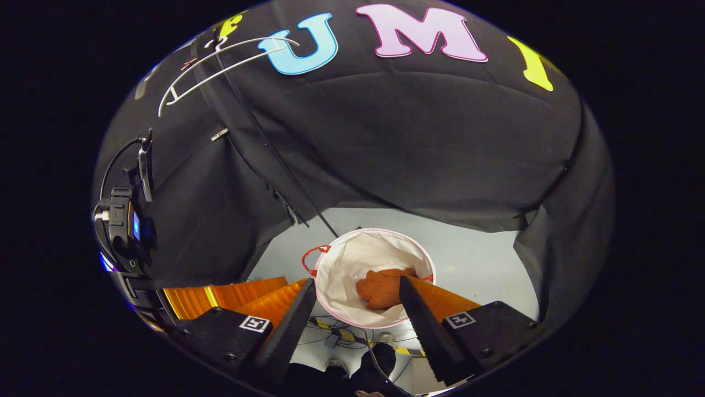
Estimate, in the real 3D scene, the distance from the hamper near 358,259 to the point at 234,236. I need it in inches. 34.2 inches
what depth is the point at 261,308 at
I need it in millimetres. 81 millimetres
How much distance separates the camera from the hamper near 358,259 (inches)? 27.8 inches
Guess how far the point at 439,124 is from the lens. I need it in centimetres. 50.3 centimetres
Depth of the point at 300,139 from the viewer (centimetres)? 78.0 centimetres
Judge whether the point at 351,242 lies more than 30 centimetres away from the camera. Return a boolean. true
